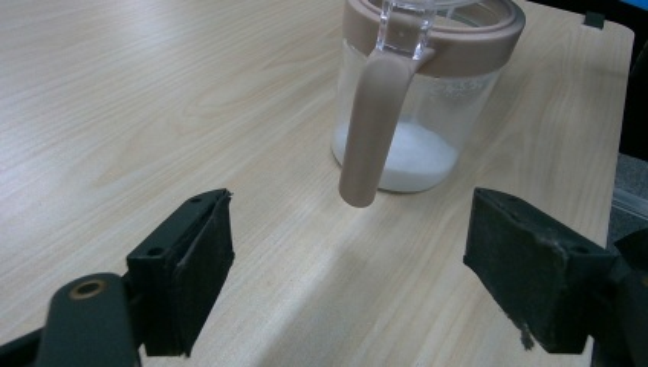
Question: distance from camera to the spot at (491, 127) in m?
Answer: 0.244

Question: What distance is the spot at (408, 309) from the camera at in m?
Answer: 0.147

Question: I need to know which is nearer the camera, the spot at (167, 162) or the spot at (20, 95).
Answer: spot at (167, 162)

